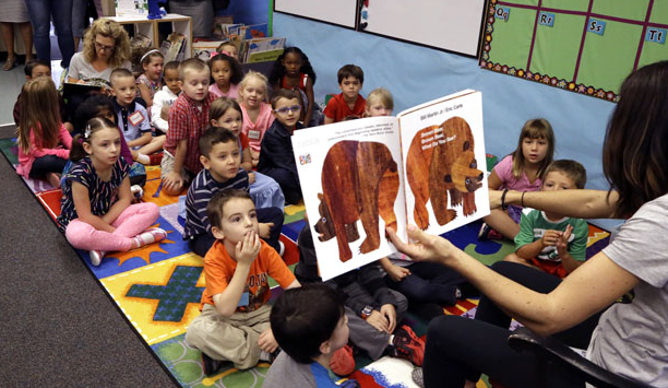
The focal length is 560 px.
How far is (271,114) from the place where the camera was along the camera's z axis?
13.6 ft

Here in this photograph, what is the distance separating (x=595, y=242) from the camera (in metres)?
3.42

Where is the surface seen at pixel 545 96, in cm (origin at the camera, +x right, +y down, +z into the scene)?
(145, -67, 384)

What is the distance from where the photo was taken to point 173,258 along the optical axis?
2932 mm

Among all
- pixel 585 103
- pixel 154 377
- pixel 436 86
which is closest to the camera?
pixel 154 377

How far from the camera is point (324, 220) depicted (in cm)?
140

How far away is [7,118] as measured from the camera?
194 inches

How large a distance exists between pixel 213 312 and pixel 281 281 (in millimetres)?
290

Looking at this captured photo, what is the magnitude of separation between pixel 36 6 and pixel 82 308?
4483 millimetres

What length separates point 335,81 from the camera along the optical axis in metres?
5.50

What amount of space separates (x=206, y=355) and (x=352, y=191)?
41.2 inches

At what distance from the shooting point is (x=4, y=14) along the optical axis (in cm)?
616

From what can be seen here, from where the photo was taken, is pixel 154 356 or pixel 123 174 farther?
pixel 123 174

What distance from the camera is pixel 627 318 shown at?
1.29 metres

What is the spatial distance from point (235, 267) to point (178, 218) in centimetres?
136

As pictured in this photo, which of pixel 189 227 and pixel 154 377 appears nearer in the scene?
pixel 154 377

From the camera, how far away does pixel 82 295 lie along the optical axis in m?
2.56

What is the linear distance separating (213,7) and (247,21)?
0.45 meters

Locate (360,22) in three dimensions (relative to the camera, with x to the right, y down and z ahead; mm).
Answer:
(246, -1575, 5120)

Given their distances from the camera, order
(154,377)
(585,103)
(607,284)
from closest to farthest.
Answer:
(607,284), (154,377), (585,103)

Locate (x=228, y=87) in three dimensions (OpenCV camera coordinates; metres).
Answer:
(-0.85, -0.86, 4.50)

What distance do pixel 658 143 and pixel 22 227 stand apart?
3121 mm

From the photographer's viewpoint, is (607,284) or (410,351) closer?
(607,284)
